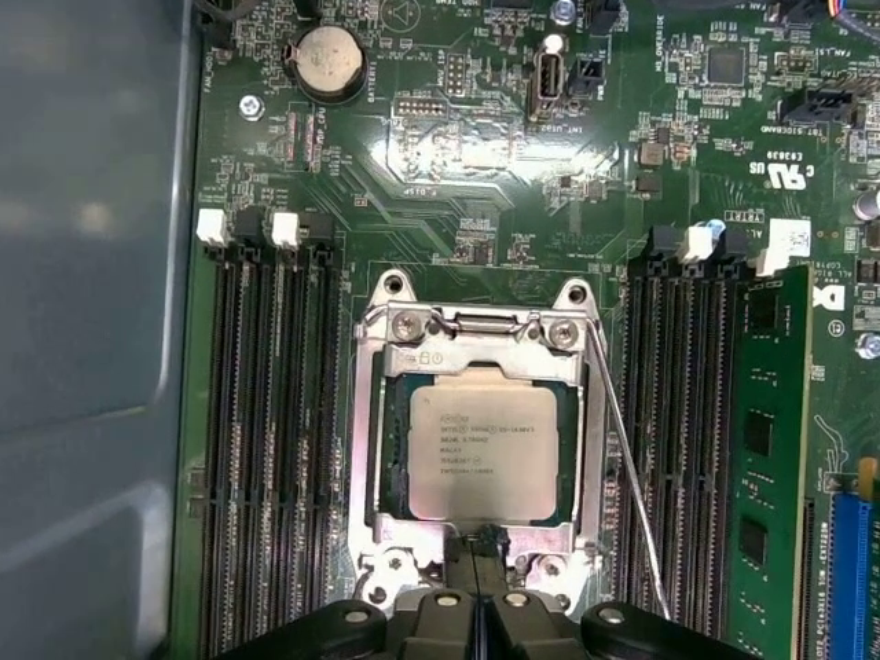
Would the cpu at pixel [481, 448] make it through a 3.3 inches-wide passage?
Yes.
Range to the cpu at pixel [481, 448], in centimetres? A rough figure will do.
Roughly 16 centimetres.
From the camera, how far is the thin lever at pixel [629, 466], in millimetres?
Roughly 166 millimetres.
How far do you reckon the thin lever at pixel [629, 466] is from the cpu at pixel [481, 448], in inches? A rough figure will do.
Roughly 2 inches.
